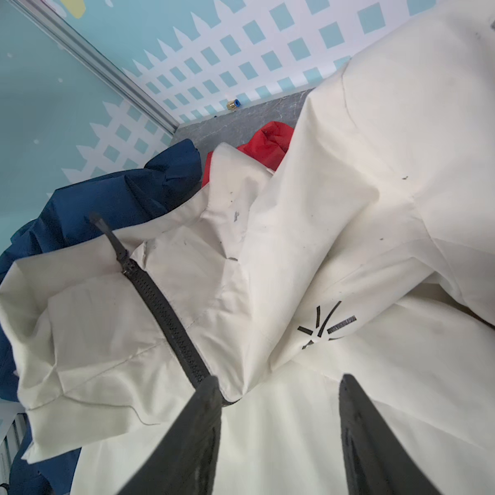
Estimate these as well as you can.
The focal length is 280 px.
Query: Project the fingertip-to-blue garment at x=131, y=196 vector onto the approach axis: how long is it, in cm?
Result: ~34 cm
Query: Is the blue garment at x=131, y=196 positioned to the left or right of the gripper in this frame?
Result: Left
